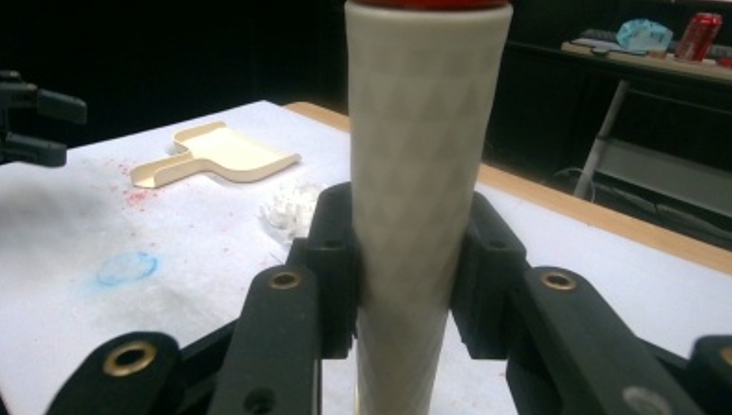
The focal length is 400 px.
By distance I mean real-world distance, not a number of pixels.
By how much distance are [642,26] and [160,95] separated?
1432mm

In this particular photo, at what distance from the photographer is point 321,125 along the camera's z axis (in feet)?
2.243

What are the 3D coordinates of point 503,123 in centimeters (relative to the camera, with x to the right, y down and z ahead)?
(69.2, -42.7, 203.1)

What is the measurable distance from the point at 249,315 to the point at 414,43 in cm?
4.8

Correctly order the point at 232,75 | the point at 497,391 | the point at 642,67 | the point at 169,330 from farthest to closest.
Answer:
the point at 232,75
the point at 642,67
the point at 169,330
the point at 497,391

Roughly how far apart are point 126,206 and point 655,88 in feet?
5.380

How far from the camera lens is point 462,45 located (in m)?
0.060

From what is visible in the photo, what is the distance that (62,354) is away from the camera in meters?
0.282

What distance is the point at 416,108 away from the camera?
0.064 meters

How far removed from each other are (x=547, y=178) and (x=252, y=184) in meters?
1.673

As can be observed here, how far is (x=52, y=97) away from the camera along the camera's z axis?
38.5 cm

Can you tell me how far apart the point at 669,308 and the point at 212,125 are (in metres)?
0.624

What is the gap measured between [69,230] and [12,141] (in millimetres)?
103

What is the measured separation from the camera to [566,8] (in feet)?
5.570

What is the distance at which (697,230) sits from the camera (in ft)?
5.501

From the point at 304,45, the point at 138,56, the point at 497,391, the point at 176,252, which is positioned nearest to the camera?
the point at 497,391

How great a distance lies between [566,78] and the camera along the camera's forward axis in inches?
65.75

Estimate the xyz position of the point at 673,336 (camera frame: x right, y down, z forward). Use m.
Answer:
(0.256, 0.107, 0.333)

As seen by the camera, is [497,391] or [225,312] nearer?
[497,391]

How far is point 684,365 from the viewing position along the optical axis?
0.205ft

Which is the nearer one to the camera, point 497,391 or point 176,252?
point 497,391

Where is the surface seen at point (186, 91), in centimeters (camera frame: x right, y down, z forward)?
(-58.7, -37.8, 130.8)

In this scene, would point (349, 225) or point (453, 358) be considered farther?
point (453, 358)
